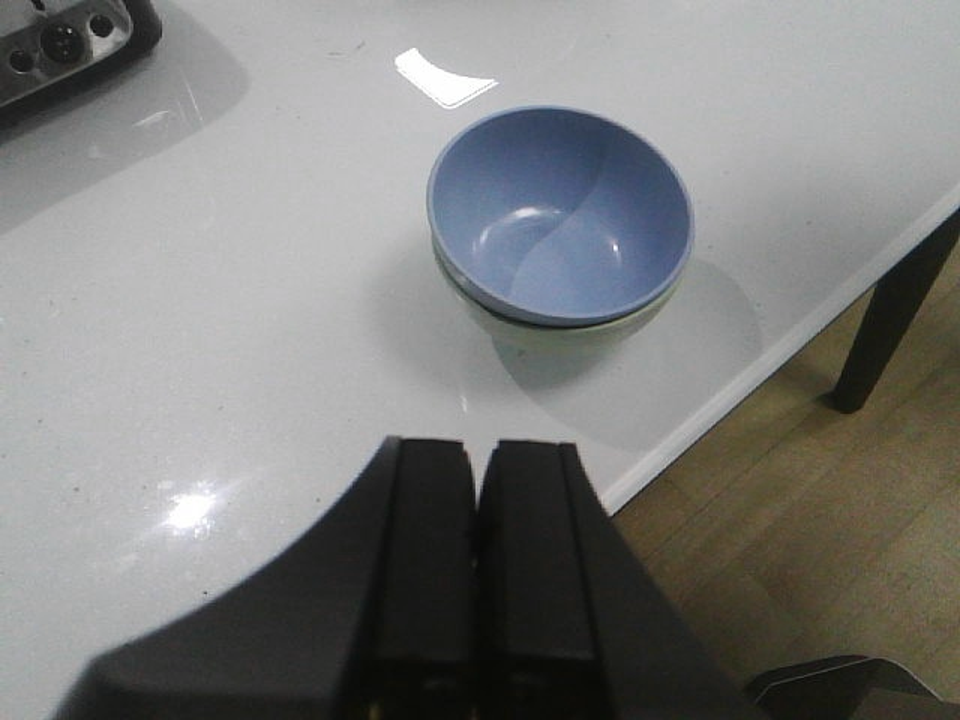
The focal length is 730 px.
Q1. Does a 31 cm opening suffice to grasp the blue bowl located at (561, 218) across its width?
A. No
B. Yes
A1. B. Yes

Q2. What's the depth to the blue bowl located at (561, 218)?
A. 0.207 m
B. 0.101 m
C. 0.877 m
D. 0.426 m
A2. D. 0.426 m

